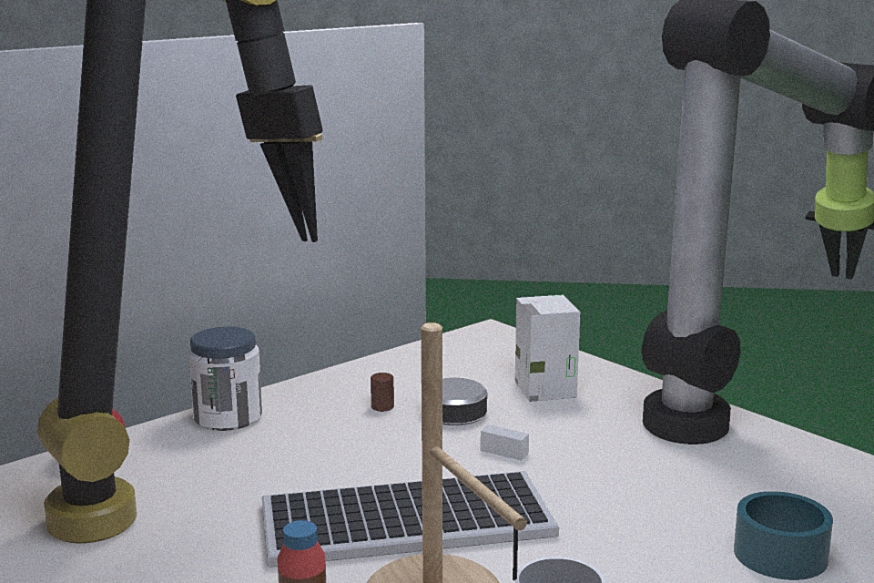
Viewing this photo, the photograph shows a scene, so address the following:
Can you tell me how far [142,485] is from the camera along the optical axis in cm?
127.8

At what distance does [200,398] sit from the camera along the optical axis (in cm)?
140.8

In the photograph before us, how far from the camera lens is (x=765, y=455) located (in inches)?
53.09

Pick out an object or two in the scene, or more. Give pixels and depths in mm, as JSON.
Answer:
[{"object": "jar", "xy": [225, 378], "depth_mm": 1392}]

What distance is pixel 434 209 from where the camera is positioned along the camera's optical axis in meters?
4.437

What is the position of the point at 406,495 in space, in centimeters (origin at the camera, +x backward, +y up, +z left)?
(-121.9, -22.3, 3.3)

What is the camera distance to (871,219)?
152.3cm

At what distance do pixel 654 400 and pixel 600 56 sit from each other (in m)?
2.967

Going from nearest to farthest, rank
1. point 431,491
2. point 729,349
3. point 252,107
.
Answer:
point 431,491, point 252,107, point 729,349

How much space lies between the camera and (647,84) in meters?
4.197

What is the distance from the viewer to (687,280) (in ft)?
4.391

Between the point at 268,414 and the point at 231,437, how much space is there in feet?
0.257

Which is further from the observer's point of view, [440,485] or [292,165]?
[292,165]

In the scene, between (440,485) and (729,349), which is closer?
(440,485)

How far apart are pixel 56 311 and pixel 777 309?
10.384 feet

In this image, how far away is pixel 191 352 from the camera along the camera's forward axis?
1.414m

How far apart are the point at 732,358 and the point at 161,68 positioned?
0.857m

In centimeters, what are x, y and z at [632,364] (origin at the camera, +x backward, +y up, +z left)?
(-360.6, -23.7, -63.2)
